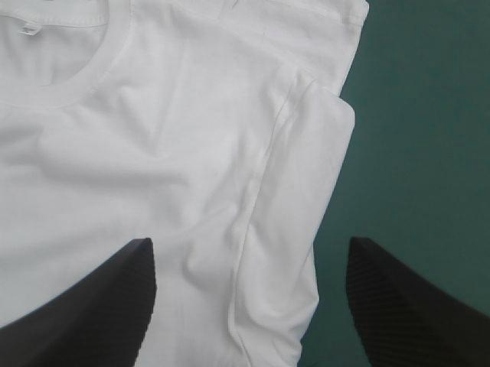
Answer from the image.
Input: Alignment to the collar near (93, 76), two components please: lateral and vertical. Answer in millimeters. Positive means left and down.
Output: 132, -29
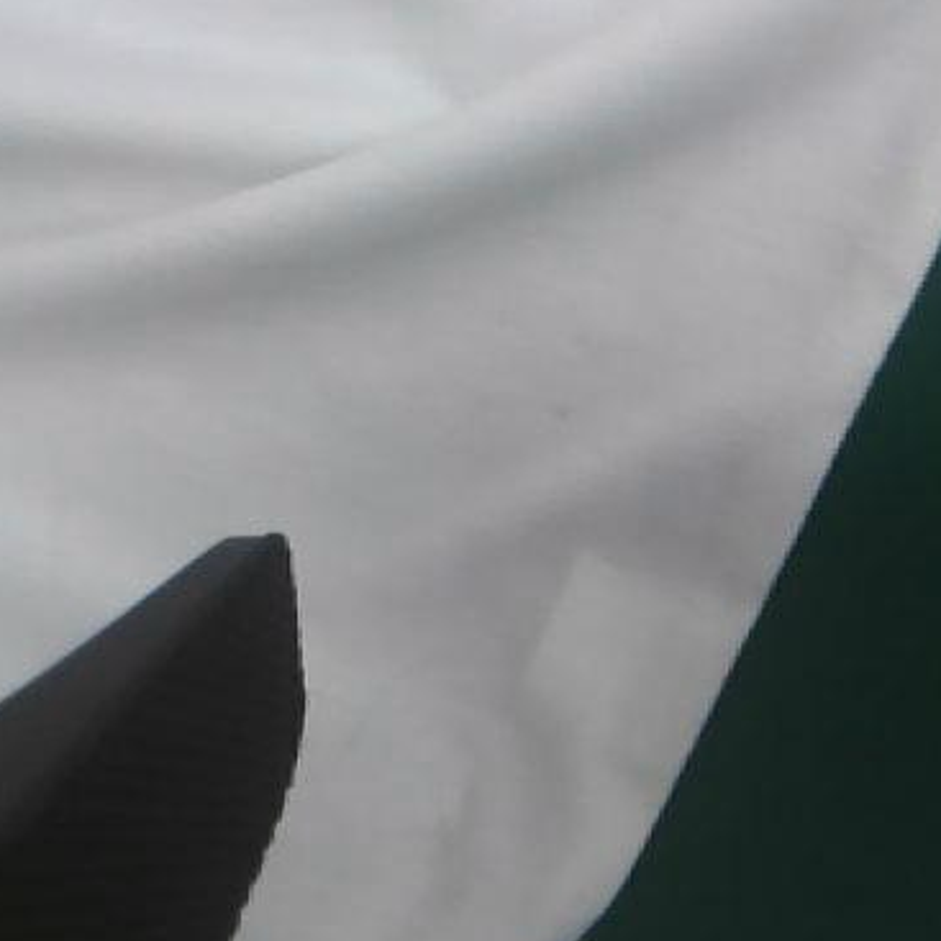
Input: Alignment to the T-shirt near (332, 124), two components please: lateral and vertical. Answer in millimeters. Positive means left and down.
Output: 40, -37
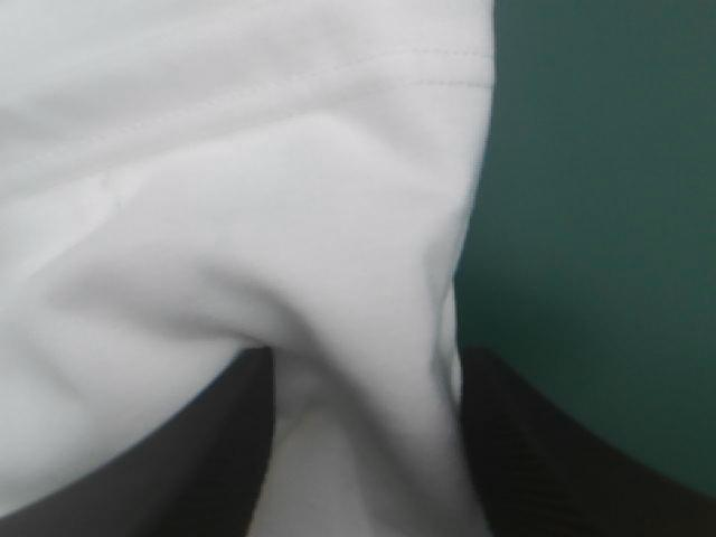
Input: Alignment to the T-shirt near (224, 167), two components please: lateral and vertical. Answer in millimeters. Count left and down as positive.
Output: 32, -44
